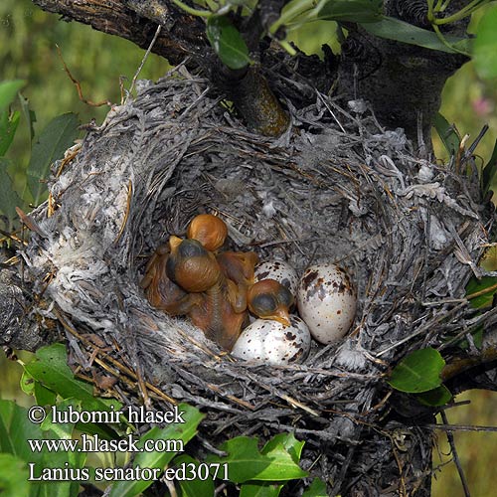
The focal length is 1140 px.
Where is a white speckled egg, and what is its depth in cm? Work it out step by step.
Location: (273, 342)
Edge pixels: (235, 345), (310, 339)
Span in pixels = sqrt((310 - 235)**2 + (345 - 339)**2) = 75 px
Actual span ~ 2.2 cm
Distance from the camera = focal length * actual span / span in pixels = 1140 * 2.2 / 75 = 33.4 cm
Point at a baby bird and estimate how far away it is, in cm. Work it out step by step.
Location: (209, 290)
Edge pixels: (176, 237), (234, 344)
Span in pixels = sqrt((234 - 176)**2 + (344 - 237)**2) = 122 px
Actual span ~ 3.8 cm
Distance from the camera = focal length * actual span / span in pixels = 1140 * 3.8 / 122 = 35.5 cm
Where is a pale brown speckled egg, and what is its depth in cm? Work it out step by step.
Location: (326, 301)
Edge pixels: (322, 263), (331, 341)
Span in pixels = sqrt((331 - 322)**2 + (341 - 263)**2) = 79 px
Actual span ~ 2.3 cm
Distance from the camera = focal length * actual span / span in pixels = 1140 * 2.3 / 79 = 33.2 cm
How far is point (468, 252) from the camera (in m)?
0.302
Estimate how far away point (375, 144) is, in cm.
31.9
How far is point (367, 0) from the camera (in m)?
0.254
